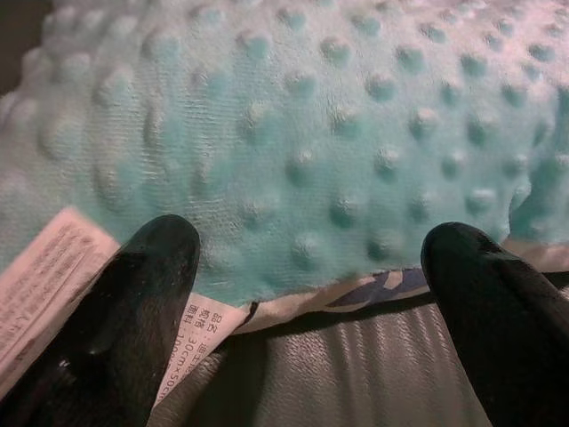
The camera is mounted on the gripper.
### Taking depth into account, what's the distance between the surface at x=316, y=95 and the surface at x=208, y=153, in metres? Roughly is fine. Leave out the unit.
0.04

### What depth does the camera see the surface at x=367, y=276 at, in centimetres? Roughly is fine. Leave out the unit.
13

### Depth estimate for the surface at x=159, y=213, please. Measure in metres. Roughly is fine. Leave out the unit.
0.11

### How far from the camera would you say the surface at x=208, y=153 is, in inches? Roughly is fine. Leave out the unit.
4

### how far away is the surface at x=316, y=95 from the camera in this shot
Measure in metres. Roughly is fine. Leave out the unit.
0.12

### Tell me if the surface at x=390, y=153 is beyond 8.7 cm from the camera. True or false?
true

